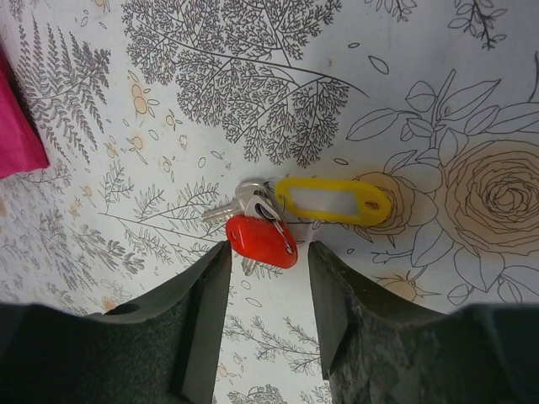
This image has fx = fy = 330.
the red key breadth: 2 centimeters
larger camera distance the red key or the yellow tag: the red key
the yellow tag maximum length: 5 centimeters
